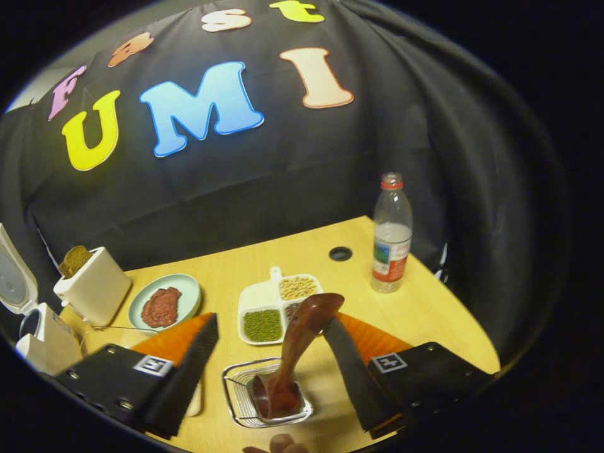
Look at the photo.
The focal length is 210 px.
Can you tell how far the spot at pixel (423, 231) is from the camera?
69 cm.

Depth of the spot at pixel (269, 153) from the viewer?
Looks like 56 cm.

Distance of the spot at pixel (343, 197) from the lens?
Somewhere near 66 cm.

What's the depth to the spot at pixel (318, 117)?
I'd estimate 54 cm.

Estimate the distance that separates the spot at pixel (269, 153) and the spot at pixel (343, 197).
About 28 cm, straight-line.

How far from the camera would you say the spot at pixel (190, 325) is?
Roughly 11 cm from the viewpoint.

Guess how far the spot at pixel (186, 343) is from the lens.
Close to 8 cm.

